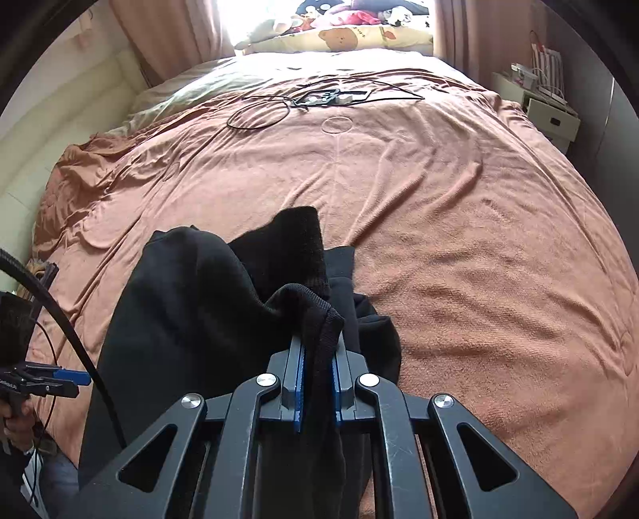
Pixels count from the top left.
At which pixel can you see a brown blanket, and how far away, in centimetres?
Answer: (459, 248), 24 cm
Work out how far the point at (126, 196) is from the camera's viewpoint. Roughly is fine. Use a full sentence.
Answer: The image puts the point at (126, 196) at a depth of 48 cm.
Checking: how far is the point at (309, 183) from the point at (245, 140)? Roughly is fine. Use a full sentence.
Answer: The Euclidean distance from the point at (309, 183) to the point at (245, 140) measures 23 cm.
